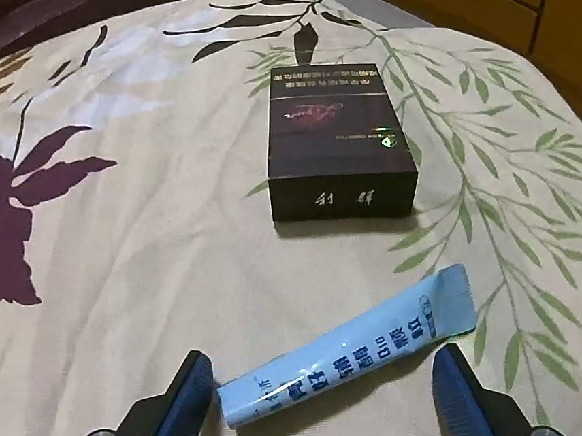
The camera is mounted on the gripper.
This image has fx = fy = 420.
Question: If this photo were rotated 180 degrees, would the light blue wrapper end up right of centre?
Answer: no

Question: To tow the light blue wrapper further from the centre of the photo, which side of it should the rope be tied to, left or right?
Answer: right

